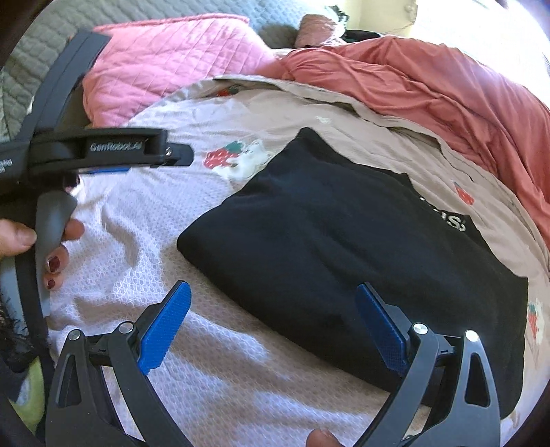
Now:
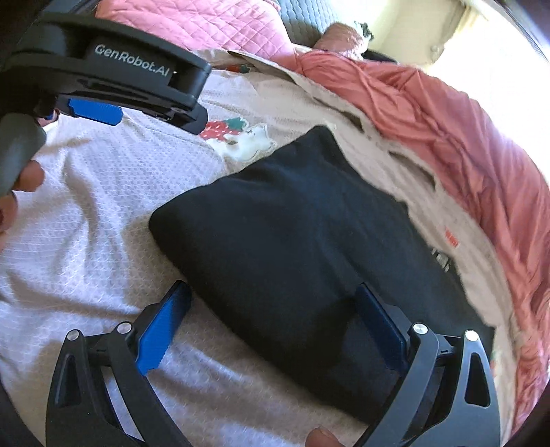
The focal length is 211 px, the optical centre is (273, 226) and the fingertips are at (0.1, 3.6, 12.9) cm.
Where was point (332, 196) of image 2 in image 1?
[320, 191]
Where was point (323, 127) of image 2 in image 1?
[306, 128]
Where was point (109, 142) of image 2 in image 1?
[133, 191]
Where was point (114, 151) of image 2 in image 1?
[139, 197]
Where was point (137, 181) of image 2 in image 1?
[163, 216]
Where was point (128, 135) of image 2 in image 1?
[147, 181]
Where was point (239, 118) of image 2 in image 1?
[236, 141]
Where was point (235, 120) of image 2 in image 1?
[233, 144]
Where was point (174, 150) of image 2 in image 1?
[186, 184]
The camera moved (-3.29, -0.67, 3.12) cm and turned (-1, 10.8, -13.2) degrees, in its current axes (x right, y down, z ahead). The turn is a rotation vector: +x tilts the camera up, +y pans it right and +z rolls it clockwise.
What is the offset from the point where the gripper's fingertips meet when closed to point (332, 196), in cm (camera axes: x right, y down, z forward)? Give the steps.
Same point in image 1: (320, 191)
Lens distortion: small
Corrected for the turn = (320, 191) rotated by (1, -10.8, 13.2) degrees = (287, 195)
Shift in x = 287 − 332 = -45 px
Pixels from centre = 287 − 273 = 14 px
Depth = (focal length × move right − pixels from centre × move ahead) / shift = (211 × (-3.29) − 14 × 3.12) / (-45) = (-694.19 − 43.68) / (-45) = -737.87 / (-45) = 16.4 cm
Right of the camera ≈ 4.8 cm
Down from the camera ≈ -2.4 cm
Offset = (right, down, depth) − fingertips = (4.8, -2.4, 16.4) − (0.1, 3.6, 12.9) = (4.7, -6.0, 3.5) cm
If I closed now, would that point be between the fingertips? no
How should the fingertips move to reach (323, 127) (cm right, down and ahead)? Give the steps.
Same point in image 1: (306, 128)
Lens distortion: large, but it mostly cancels out here
Corrected for the turn = (306, 128) rotated by (1, -10.8, 13.2) degrees = (288, 131)
Shift in x = 288 − 323 = -35 px
Pixels from centre = 288 − 273 = 15 px
Depth = (focal length × move right − pixels from centre × move ahead) / shift = (211 × (-3.29) − 15 × 3.12) / (-35) = (-694.19 − 46.8) / (-35) = -740.99 / (-35) = 21.2 cm
Right of the camera ≈ 5.6 cm
Down from the camera ≈ -11.0 cm
Offset = (right, down, depth) − fingertips = (5.6, -11.0, 21.2) − (0.1, 3.6, 12.9) = (5.5, -14.6, 8.3) cm
If I closed now, would that point be between the fingertips? no
